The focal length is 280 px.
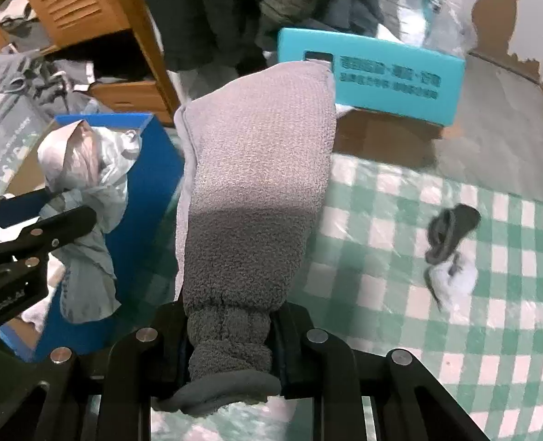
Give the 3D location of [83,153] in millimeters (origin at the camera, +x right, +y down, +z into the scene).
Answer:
(-121, -44, 152)

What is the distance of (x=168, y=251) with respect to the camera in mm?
323

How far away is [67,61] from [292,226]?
46.42 inches

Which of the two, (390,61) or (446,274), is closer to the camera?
(446,274)

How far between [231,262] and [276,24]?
46.1cm

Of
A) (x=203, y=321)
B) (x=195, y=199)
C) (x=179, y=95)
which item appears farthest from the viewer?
(x=179, y=95)

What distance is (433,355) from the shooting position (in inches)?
9.91

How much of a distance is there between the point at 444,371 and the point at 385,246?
166 mm

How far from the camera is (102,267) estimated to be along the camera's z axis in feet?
0.563

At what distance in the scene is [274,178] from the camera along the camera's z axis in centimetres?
10.1

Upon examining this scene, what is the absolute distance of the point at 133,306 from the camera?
294 millimetres

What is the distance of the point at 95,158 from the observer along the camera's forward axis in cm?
16.0

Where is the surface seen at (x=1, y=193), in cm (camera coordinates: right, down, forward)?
(-60.7, -5.6, 42.6)

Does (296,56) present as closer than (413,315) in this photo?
No

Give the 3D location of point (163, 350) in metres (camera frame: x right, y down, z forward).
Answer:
(-0.030, 0.039, 0.073)

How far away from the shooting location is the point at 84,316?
15.0cm

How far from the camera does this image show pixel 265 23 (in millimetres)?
404

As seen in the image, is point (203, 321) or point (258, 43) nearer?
point (203, 321)

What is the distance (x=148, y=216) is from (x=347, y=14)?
467 millimetres

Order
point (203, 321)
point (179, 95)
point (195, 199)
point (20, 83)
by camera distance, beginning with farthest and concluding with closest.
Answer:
point (179, 95), point (20, 83), point (195, 199), point (203, 321)

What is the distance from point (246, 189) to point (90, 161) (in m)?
0.125

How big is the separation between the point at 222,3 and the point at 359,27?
10.52 inches

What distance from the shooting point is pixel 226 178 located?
0.103 meters
